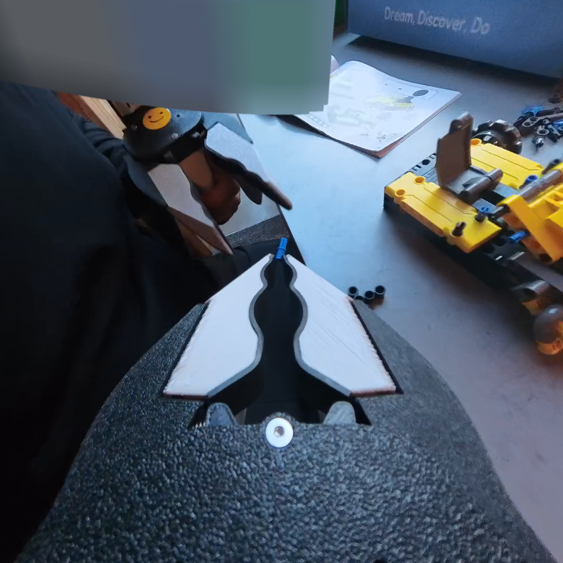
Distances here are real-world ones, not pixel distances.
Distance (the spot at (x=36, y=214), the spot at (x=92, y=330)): 8.7 centimeters
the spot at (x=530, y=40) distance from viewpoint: 22.1 centimeters
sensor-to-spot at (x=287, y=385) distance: 23.6 centimeters
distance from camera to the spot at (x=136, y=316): 20.1 centimeters
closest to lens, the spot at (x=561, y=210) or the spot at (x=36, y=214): the spot at (x=561, y=210)
